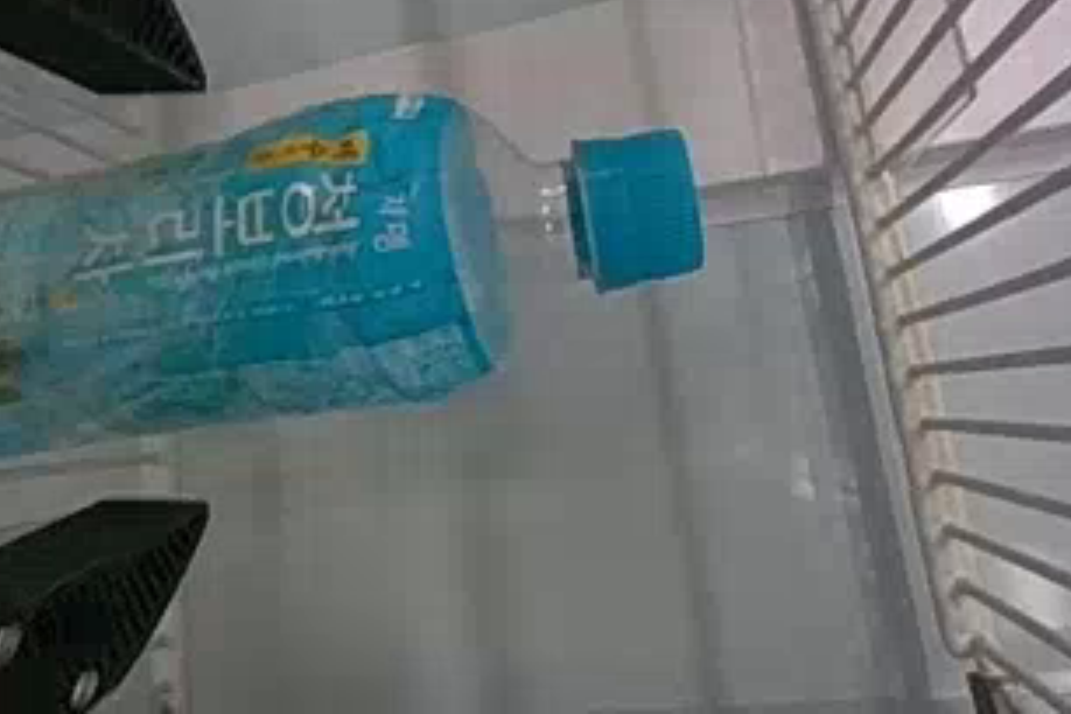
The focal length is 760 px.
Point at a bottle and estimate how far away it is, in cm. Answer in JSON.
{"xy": [253, 278], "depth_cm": 14.3}
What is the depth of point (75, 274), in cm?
15.4
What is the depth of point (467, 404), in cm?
30.6
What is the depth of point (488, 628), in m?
0.292
